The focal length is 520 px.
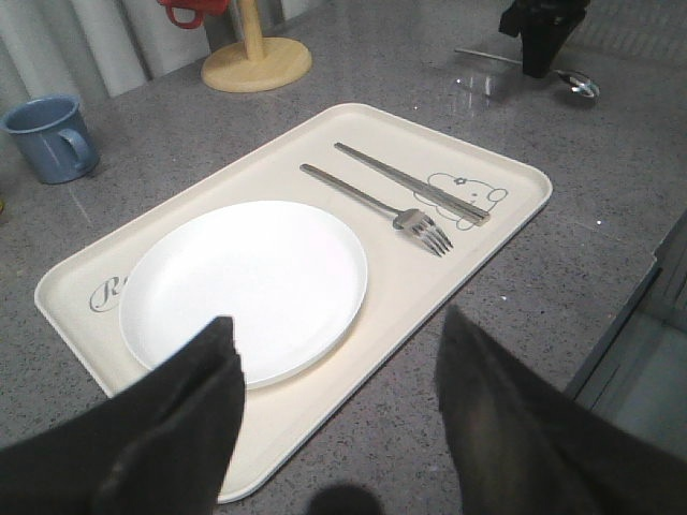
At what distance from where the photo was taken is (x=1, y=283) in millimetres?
452

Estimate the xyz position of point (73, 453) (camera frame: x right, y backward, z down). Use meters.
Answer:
(-0.034, -0.066, 0.027)

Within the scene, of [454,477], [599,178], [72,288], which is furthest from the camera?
[599,178]

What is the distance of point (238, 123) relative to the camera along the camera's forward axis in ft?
2.04

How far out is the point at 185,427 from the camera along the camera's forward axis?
8.1 cm

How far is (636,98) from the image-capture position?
554 millimetres

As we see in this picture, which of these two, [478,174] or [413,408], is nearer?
[413,408]

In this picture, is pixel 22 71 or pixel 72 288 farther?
pixel 22 71

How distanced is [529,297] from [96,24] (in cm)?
61.5

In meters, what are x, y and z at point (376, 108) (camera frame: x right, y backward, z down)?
(0.037, -0.606, -0.144)

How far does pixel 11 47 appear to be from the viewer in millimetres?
610

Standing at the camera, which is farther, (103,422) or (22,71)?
(22,71)

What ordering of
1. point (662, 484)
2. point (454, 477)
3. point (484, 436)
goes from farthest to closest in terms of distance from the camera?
point (454, 477), point (484, 436), point (662, 484)

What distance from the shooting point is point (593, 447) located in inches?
2.75

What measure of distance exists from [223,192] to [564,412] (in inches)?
18.27

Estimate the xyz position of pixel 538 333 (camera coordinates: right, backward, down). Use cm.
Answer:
(13.0, -35.5, 6.7)

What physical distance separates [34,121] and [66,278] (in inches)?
8.42

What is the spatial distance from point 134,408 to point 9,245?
0.50 meters

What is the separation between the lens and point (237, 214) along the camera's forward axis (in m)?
0.47

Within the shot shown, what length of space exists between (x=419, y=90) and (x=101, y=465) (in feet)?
1.99

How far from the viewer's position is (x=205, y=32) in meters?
0.79

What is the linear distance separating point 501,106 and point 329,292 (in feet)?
1.02

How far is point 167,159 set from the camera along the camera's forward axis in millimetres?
576
